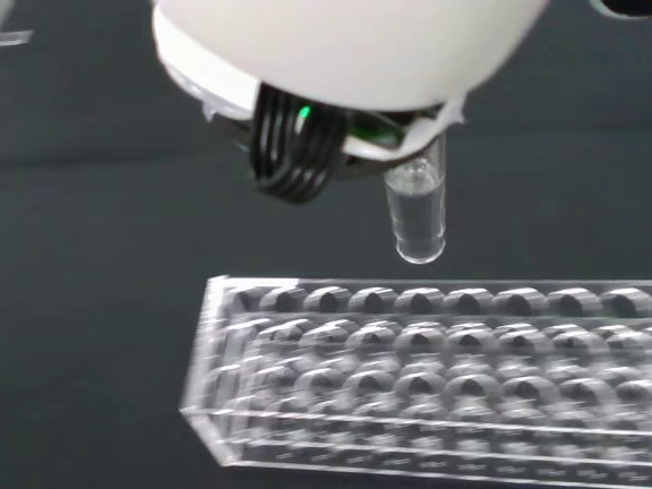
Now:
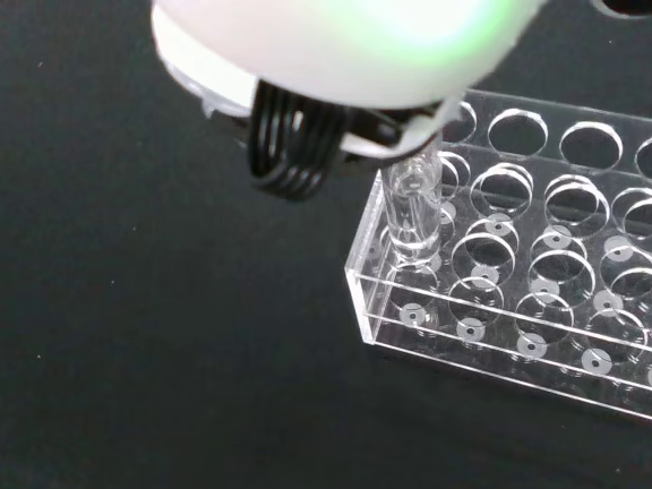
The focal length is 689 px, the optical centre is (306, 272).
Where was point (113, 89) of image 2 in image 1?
[18, 316]
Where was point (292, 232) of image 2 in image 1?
[163, 395]
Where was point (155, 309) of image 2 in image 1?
[63, 475]
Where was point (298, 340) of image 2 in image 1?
[174, 474]
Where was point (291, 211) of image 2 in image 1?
[160, 379]
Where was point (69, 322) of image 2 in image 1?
out of view
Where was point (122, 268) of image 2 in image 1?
[35, 449]
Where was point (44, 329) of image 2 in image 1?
out of view
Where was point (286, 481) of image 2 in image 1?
out of view
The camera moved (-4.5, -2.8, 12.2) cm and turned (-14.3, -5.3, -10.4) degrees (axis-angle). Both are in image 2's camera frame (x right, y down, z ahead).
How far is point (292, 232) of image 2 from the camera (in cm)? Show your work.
In image 1: (163, 395)
Lens distortion: small
Corrected for the turn = (163, 395) rotated by (14.3, 5.3, 10.4) degrees = (225, 201)
Shift in x = 225 − 292 = -67 px
Pixels from centre = 225 − 306 = -81 px
Depth = (focal length × move right − pixels from centre × move ahead) ÷ shift = (689 × (-4.5) − (-81) × 12.2) ÷ (-67) = (-3100.5 − (-988.2)) ÷ (-67) = -2112.3 ÷ (-67) = 31.5 cm
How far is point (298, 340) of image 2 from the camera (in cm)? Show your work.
In image 1: (174, 474)
Lens distortion: small
Corrected for the turn = (174, 474) rotated by (14.3, 5.3, 10.4) degrees = (225, 276)
Shift in x = 225 − 298 = -73 px
Pixels from centre = 225 − 306 = -81 px
Depth = (focal length × move right − pixels from centre × move ahead) ÷ shift = (689 × (-4.5) − (-81) × 12.2) ÷ (-73) = (-3100.5 − (-988.2)) ÷ (-73) = -2112.3 ÷ (-73) = 28.9 cm
